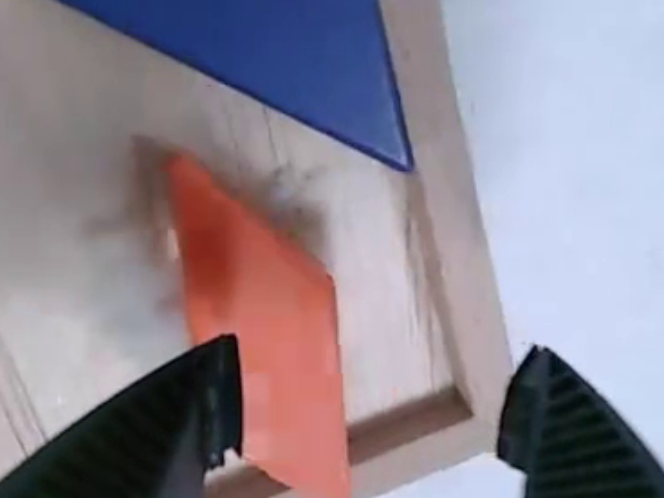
In camera coordinates, point [652, 345] has a depth of 19.7 centimetres.
The distance between the lens and point [138, 51] is 12.7 centimetres.
The depth of point [654, 213] is 18.0 centimetres.
The camera depth at point [47, 318] is 14.0 centimetres.
The camera is separated from point [590, 293] by 18.3 centimetres.
The estimated distance from point [652, 345] to point [138, 51] is 13.8 centimetres.
Along the camera's viewing axis, point [511, 325] is 18.0 centimetres out.
The range from the camera to point [507, 143] is 16.0 centimetres.
